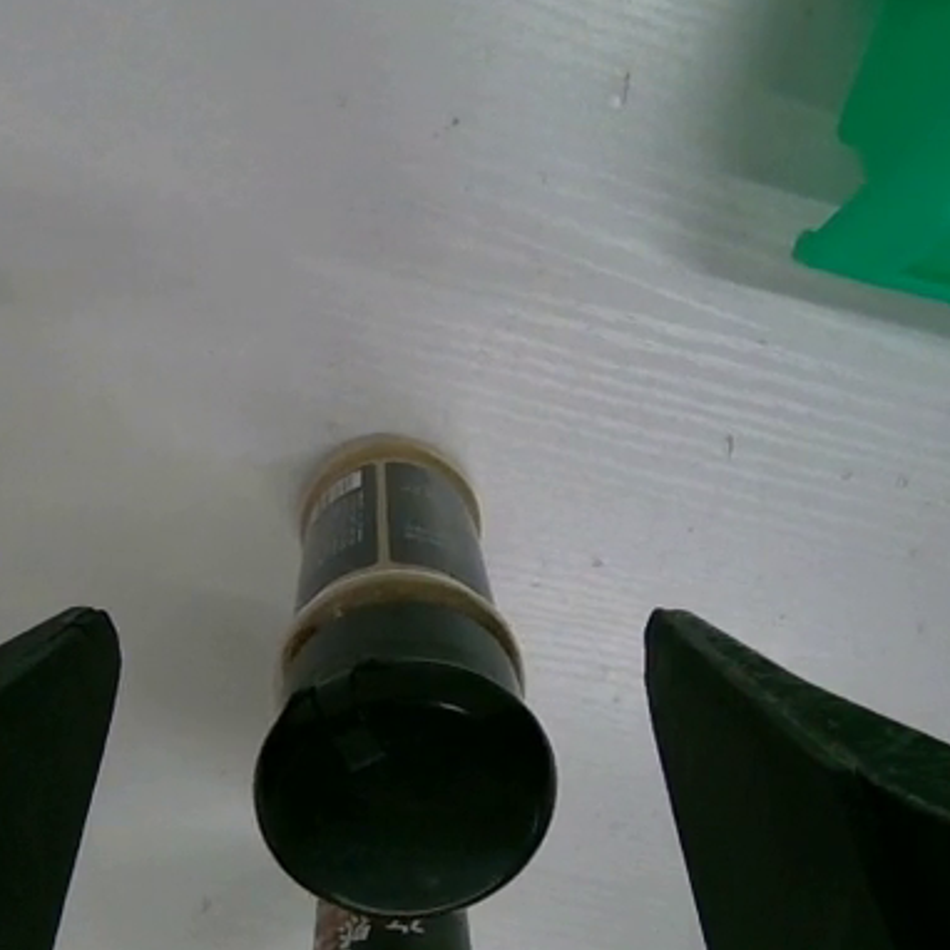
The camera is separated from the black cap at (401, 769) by 125 millimetres.
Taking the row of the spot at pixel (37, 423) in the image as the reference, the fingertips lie below it.
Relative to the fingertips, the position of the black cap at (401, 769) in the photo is lower.
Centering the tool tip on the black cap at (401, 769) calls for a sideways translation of 4 millimetres to the right.
